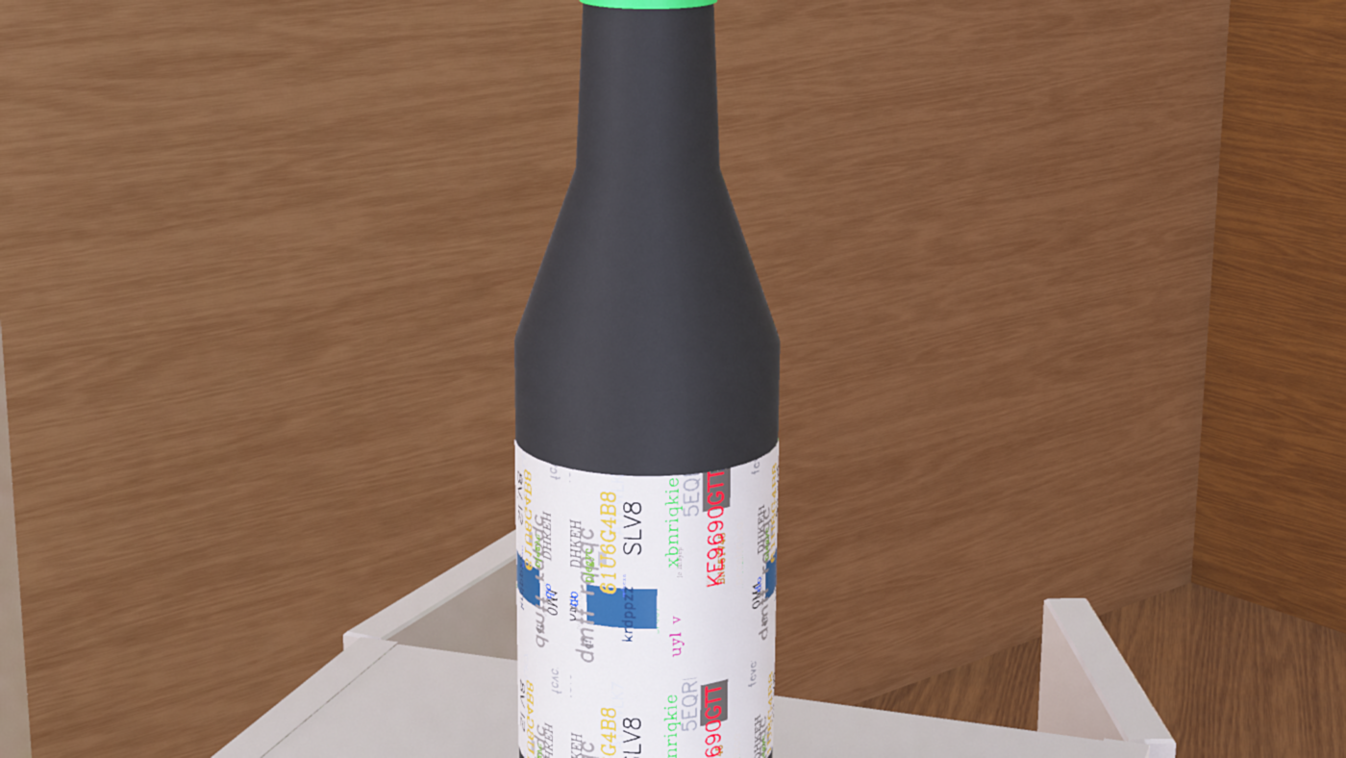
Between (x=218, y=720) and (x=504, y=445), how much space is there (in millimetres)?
550

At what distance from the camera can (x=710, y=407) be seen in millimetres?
525

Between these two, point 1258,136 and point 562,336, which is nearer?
point 562,336

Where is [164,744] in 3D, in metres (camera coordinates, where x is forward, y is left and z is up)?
(3.130, 0.655, -0.470)

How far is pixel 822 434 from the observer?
12.541 ft

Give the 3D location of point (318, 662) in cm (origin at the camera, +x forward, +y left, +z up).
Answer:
(326.5, 47.6, -38.1)

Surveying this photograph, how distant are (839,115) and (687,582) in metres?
3.207

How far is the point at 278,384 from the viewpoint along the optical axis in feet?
10.266

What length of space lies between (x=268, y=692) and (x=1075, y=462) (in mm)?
1644

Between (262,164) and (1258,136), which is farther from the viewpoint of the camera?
(1258,136)

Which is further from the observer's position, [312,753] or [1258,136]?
[1258,136]

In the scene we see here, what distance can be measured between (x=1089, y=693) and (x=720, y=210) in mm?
253

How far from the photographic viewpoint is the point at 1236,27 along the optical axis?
4.280m

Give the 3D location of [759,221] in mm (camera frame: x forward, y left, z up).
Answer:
(3634, -129, 235)

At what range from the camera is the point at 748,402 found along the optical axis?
532mm

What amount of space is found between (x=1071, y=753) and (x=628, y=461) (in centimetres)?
20.2

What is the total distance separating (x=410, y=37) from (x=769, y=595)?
8.754ft

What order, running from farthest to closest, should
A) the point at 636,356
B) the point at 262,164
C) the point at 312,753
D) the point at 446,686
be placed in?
the point at 262,164 > the point at 446,686 > the point at 312,753 > the point at 636,356

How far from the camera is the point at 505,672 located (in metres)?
0.717

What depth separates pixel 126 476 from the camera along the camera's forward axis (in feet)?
9.874

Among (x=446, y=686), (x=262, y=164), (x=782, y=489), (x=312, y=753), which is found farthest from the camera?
(x=782, y=489)

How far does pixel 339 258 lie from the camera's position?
3.151 meters

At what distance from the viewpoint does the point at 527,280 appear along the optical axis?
3365 millimetres
